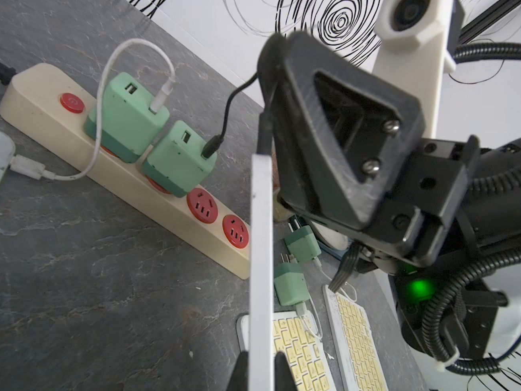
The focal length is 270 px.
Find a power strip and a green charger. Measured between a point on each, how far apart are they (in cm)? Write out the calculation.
Power strip: pixel (49, 114), depth ≈ 18.2 cm
Green charger: pixel (131, 127), depth ≈ 18.7 cm
Difference across the image ≈ 5.4 cm
Depth difference = 18.7 − 18.2 = 0.5 cm
Total distance = √(difference across the image² + depth difference²) = √(5.4² + 0.5²) = 5.4 cm
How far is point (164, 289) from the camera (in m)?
0.218
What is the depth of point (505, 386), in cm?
59.9
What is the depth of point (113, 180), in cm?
21.4
